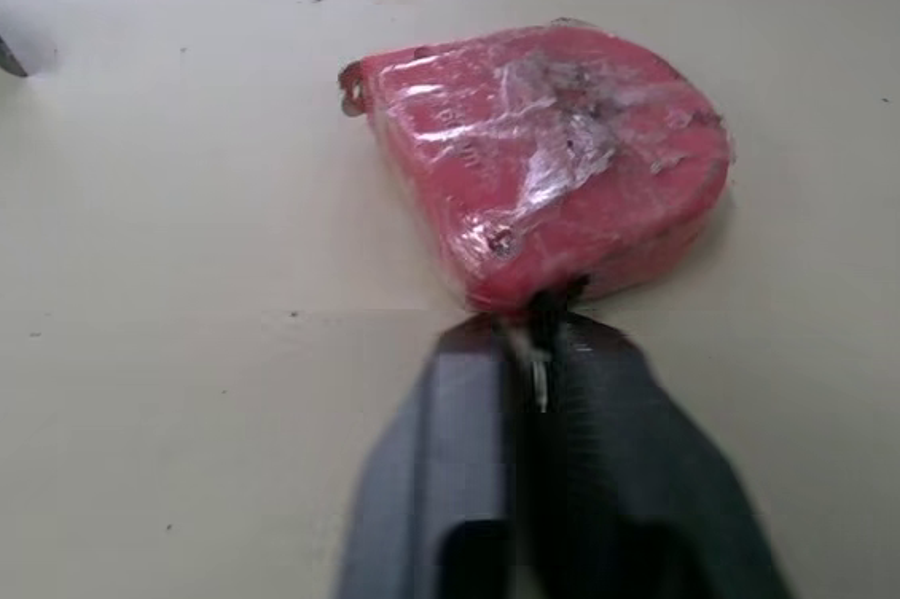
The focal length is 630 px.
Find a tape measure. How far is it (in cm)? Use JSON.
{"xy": [553, 158], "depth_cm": 9.5}
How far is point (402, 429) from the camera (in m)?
0.077
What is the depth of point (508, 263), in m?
0.089
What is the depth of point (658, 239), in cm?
9.4
